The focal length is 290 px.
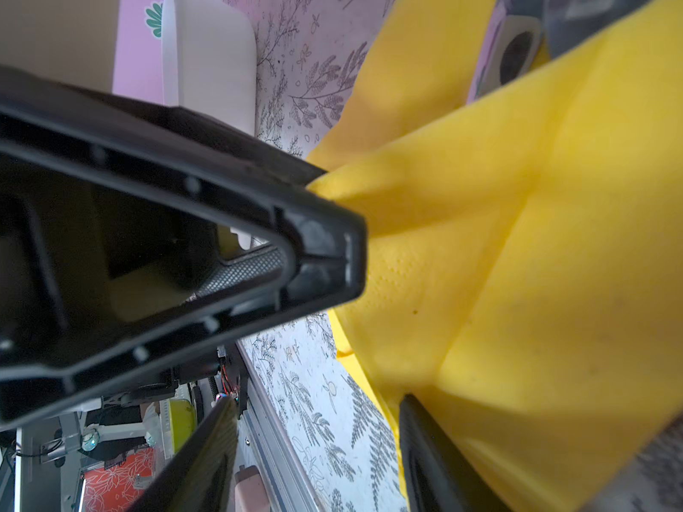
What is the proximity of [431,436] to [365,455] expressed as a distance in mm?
98

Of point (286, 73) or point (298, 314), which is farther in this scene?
point (286, 73)

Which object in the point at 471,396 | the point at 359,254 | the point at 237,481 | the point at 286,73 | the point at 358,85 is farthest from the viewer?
the point at 237,481

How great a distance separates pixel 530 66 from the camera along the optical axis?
77 mm

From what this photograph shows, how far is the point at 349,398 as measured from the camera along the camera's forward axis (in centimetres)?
16.5

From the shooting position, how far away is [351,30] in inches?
5.45

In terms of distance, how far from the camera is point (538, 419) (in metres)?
0.079

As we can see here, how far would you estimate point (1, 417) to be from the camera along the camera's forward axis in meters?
0.049

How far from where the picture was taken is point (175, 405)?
2.191ft

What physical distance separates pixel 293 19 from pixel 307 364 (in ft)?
0.719

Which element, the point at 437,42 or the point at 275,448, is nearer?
the point at 437,42

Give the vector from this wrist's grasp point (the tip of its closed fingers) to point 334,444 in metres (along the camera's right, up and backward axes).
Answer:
(0.004, -0.063, -0.088)

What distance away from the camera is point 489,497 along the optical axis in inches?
2.40

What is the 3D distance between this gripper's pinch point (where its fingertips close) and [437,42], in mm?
123

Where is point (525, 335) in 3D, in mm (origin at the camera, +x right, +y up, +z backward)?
(46, -19, -78)

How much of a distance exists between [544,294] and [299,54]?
0.187m

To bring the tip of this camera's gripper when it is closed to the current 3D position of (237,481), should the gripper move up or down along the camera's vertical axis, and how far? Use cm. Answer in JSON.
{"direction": "down", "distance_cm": 16.6}

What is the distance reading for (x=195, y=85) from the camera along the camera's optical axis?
207mm

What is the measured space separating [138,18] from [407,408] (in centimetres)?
69.5

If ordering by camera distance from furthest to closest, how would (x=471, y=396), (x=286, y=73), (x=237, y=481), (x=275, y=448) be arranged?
(x=237, y=481)
(x=275, y=448)
(x=286, y=73)
(x=471, y=396)

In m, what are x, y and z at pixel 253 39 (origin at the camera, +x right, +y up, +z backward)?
(-0.074, 0.170, -0.231)

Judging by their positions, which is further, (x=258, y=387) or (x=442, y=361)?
(x=258, y=387)

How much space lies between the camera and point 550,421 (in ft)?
0.253

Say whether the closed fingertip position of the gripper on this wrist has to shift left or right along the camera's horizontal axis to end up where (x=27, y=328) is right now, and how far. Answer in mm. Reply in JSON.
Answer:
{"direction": "left", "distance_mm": 53}

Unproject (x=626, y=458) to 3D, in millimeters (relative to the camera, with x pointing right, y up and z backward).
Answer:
(62, -42, -70)

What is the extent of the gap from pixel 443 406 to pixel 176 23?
262 mm

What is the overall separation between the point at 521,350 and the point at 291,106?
7.37 inches
